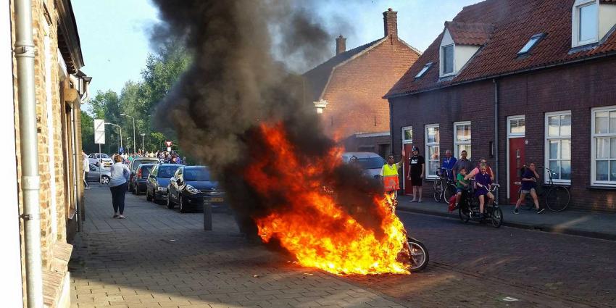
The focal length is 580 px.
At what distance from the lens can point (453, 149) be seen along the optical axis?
71.2ft

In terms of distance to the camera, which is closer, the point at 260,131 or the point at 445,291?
the point at 445,291

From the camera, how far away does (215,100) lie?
9.27 m

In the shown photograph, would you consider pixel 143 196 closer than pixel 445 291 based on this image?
No

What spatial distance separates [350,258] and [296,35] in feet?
12.9

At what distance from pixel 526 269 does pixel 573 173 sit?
9.01 m

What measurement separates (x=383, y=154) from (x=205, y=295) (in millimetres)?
21628

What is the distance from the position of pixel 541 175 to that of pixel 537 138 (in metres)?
1.13

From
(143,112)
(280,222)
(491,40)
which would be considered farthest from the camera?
(143,112)

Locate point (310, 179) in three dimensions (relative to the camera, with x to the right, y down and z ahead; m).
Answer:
(0.04, 0.40, 9.13)

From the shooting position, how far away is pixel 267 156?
952 cm

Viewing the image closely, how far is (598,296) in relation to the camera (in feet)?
23.1

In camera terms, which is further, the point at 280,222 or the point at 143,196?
the point at 143,196

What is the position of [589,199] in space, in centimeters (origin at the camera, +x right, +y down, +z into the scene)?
(777, 126, 1605)

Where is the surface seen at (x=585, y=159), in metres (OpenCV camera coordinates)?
(7.70, 0.14, 16.11)

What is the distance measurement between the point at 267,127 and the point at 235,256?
2.23 m

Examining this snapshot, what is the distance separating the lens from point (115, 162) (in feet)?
52.4

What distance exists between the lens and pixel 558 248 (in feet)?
35.1

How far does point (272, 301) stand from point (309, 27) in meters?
5.14

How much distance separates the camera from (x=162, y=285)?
24.3 feet

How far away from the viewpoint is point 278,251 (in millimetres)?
9742

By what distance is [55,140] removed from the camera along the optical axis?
6816 millimetres

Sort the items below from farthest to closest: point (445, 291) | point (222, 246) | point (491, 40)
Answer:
point (491, 40)
point (222, 246)
point (445, 291)
